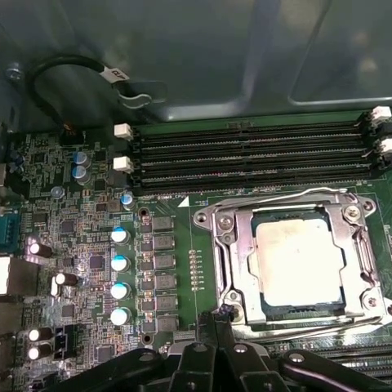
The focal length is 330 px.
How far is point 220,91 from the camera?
18.5 cm

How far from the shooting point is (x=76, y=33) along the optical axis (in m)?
0.139

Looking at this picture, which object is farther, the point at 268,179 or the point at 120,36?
the point at 268,179

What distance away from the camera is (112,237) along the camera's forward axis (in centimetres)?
17.2

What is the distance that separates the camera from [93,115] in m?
0.192

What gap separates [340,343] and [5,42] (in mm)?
208

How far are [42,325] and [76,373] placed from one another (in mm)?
30

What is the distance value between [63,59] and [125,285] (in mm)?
112

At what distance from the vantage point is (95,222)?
0.600 feet

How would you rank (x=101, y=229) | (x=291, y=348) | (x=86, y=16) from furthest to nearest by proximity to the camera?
(x=101, y=229)
(x=291, y=348)
(x=86, y=16)

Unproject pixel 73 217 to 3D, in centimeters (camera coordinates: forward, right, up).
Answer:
(18.4, -7.0, -1.2)

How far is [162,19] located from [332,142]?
0.119m

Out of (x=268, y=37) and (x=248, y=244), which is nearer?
(x=268, y=37)

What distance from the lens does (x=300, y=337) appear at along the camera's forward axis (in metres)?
0.161

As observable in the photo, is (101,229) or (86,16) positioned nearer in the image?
(86,16)

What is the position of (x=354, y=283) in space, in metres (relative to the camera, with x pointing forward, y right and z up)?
(0.165, 0.082, -0.045)

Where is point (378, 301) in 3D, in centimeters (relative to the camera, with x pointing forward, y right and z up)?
(16.3, 9.3, -5.4)

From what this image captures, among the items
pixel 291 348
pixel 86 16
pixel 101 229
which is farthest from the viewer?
pixel 101 229

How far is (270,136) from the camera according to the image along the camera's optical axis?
19.7 cm

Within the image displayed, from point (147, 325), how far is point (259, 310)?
0.057 metres

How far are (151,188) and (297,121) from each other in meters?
0.099

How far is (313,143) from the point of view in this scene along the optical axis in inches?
7.64

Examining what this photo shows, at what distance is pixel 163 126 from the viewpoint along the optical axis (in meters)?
0.202
